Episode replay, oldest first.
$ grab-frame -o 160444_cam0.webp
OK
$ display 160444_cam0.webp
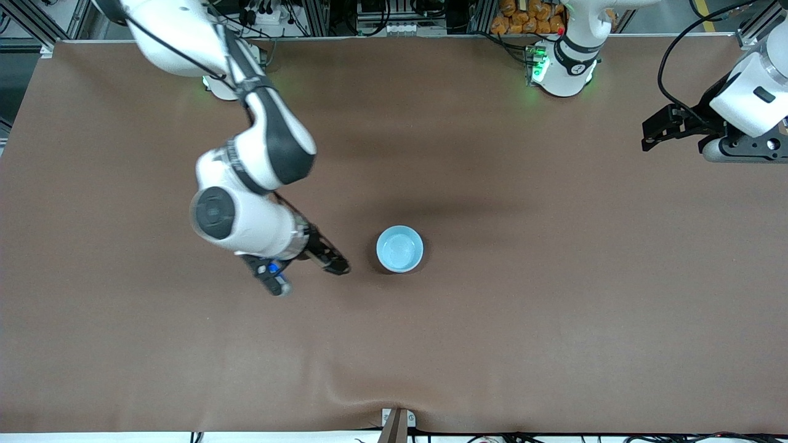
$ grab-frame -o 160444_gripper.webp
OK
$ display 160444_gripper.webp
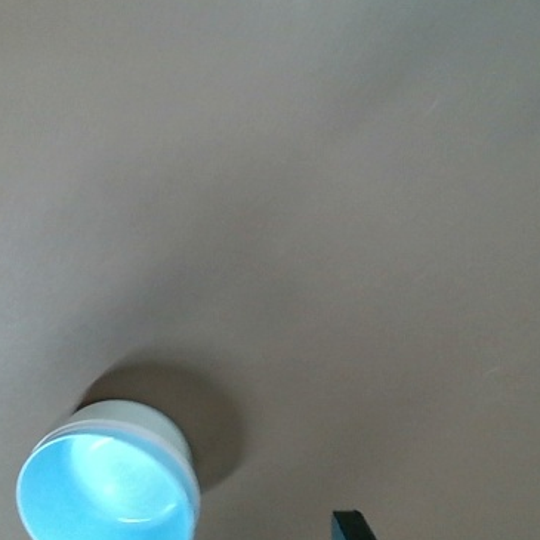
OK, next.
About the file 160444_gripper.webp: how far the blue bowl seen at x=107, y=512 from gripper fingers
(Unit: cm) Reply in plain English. The blue bowl seen at x=107, y=512 is located 25.8 centimeters from the end effector's fingertips.
